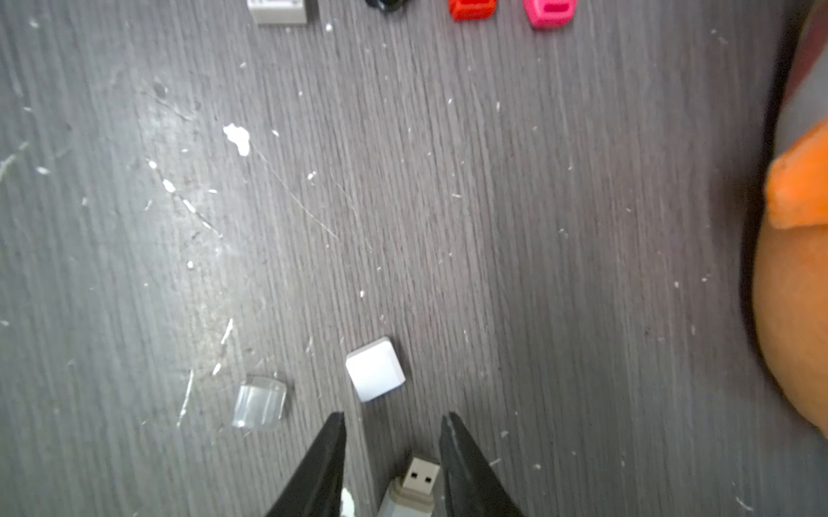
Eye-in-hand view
To point right at the grey-white usb drive at (415, 486), I need to shift 0.2 in to the right and 1.5 in down.
The scene depth at the grey-white usb drive at (415, 486) is 4.5 in.
